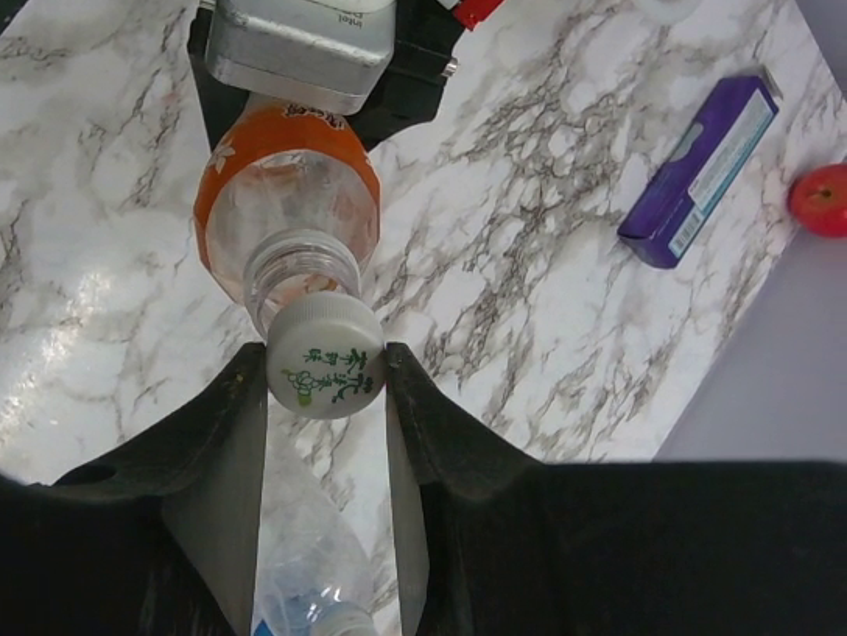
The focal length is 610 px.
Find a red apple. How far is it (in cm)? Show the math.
Pixel: (818, 200)
Edge pixels: (818, 169), (818, 234)
Apparent size = 234 - 169 = 65 px
True size ≈ 6.9 cm
Depth = focal length * true size / apparent size = 610 * 6.9 / 65 = 64.8 cm
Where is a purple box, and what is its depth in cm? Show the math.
Pixel: (688, 184)
Edge pixels: (640, 258), (765, 70)
Apparent size = sqrt((765 - 640)^2 + (258 - 70)^2) = 226 px
True size ≈ 20.5 cm
Depth = focal length * true size / apparent size = 610 * 20.5 / 226 = 55.3 cm
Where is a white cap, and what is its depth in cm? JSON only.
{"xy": [326, 337], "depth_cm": 13.7}
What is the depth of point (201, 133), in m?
0.40
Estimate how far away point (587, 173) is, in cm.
54.0
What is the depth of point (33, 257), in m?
0.37
